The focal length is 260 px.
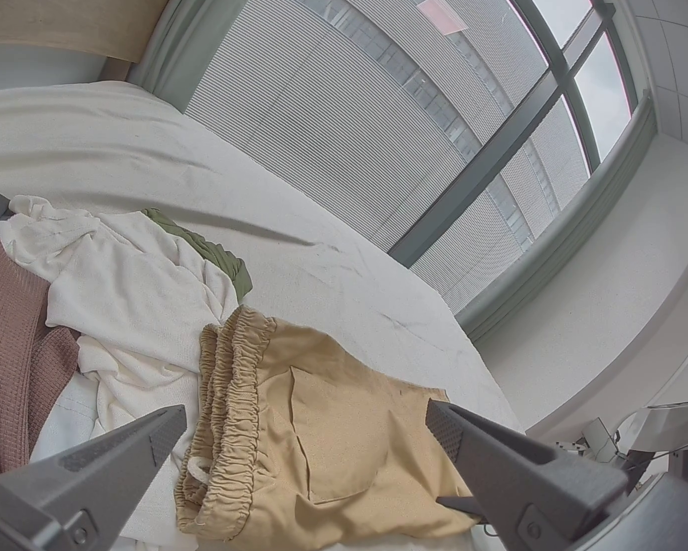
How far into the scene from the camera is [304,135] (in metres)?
1.080

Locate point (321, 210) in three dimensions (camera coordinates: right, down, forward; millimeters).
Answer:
(-89, -268, 1044)

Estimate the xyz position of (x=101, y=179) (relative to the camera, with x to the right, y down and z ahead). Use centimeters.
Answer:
(-33.0, -13.8, 24.8)

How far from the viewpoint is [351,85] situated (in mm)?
1006

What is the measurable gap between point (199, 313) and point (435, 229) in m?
1.394

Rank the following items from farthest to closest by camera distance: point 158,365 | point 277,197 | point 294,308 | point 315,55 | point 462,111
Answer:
point 462,111, point 315,55, point 277,197, point 294,308, point 158,365

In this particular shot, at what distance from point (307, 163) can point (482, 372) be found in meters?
1.210

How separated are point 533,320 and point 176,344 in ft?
7.366

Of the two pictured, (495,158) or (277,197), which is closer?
(277,197)

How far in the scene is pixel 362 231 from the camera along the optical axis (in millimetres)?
1439

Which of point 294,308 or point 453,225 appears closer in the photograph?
point 294,308

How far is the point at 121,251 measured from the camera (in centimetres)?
17.5

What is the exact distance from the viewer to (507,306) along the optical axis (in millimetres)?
1759

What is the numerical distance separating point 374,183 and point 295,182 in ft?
1.343

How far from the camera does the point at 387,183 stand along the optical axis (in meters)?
1.331

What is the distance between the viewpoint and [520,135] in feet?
3.889

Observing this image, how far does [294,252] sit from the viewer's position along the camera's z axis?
536mm

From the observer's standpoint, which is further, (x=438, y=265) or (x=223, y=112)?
(x=438, y=265)

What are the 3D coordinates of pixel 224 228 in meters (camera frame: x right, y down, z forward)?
(-0.204, -0.081, 0.407)

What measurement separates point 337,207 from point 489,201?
0.927 meters

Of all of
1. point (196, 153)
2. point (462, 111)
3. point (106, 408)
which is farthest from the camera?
point (462, 111)

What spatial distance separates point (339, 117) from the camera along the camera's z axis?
3.531 feet

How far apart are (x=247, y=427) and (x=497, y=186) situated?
1722mm
